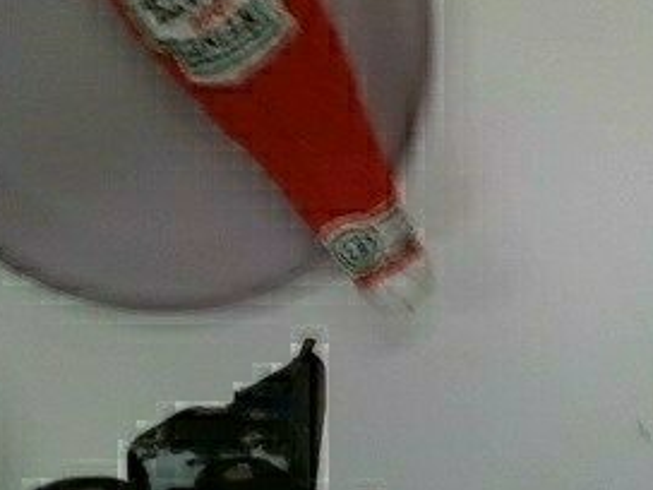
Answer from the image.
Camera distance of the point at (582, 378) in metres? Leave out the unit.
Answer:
0.299
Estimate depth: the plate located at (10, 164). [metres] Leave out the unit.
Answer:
0.321
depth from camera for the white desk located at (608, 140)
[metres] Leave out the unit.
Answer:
0.313
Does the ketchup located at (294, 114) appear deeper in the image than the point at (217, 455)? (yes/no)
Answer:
Yes
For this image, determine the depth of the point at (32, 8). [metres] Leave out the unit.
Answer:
0.316
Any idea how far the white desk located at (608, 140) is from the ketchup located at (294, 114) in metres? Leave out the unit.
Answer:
0.138
